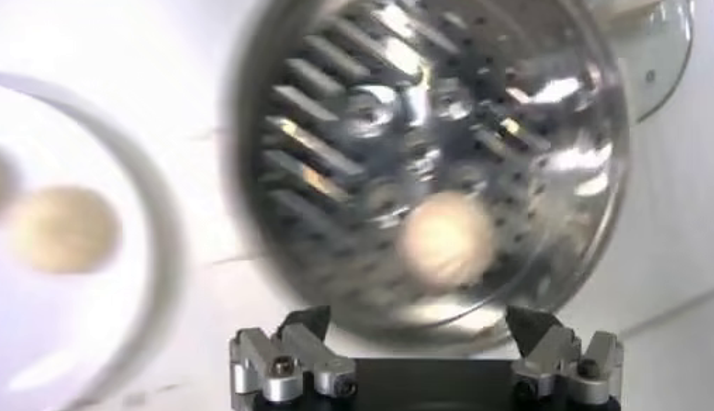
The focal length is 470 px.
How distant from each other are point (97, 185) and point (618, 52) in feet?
2.07

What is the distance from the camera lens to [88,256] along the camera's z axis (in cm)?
44.8

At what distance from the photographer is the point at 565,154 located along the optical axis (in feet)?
1.28

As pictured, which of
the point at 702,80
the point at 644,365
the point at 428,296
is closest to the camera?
the point at 428,296

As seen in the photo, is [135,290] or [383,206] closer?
[383,206]

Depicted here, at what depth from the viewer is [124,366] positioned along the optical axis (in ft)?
1.56

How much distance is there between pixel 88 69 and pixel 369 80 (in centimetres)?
28.6

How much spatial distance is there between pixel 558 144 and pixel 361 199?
0.18m

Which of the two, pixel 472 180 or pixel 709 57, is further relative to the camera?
pixel 709 57

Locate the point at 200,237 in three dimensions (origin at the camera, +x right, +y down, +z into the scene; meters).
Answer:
(-0.157, 0.032, 0.489)

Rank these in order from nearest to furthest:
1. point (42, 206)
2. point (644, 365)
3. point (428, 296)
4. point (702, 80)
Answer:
point (428, 296), point (42, 206), point (644, 365), point (702, 80)

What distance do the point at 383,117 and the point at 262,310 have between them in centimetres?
25.3

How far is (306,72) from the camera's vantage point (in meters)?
0.35

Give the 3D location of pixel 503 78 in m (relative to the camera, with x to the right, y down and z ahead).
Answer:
(0.128, -0.111, 0.397)

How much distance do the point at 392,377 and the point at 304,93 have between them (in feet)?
0.82

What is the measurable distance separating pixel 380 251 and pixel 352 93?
126 mm

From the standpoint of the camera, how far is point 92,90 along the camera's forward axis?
0.47m

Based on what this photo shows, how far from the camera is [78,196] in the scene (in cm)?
45.0

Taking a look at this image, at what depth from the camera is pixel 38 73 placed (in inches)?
18.11

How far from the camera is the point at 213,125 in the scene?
49.0cm

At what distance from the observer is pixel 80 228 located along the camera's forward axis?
44.2 cm

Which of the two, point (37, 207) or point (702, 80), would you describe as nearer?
point (37, 207)

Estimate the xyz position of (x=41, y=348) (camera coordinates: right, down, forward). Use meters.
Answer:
(-0.291, 0.133, 0.457)
